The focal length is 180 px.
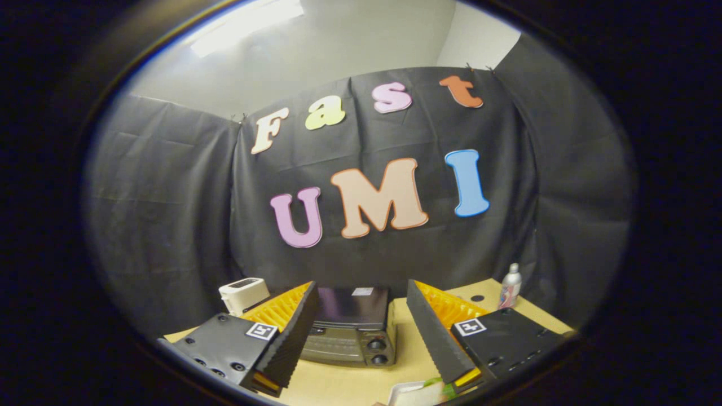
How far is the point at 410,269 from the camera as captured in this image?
721 mm

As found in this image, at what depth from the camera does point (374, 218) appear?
2.455 feet

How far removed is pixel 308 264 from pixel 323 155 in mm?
598

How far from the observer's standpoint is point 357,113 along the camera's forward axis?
31.15 inches

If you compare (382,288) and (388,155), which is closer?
(382,288)

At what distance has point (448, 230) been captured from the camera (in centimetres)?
69.4

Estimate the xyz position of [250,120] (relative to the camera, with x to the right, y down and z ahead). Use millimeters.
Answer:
(-808, -720, 964)

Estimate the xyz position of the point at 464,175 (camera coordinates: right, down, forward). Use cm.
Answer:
(41.1, -16.6, 68.1)

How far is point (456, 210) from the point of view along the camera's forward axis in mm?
688

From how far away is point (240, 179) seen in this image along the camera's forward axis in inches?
36.27

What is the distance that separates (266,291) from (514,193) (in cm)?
125.9

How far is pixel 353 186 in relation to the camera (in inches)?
30.18

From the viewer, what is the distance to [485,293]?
540 millimetres

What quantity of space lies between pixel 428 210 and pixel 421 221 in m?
0.063

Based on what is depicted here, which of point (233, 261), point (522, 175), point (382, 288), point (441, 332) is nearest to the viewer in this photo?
point (441, 332)

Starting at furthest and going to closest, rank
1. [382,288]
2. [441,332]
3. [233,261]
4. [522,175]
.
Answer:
1. [233,261]
2. [522,175]
3. [382,288]
4. [441,332]

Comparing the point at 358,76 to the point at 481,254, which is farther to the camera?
the point at 358,76

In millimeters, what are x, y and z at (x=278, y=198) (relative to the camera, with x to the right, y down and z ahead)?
(-441, -70, 866)

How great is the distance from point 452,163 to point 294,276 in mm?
956

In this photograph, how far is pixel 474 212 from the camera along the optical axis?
672mm

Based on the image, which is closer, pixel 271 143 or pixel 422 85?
pixel 422 85

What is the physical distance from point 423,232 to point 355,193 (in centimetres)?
33.1

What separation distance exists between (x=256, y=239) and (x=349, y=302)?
760 millimetres
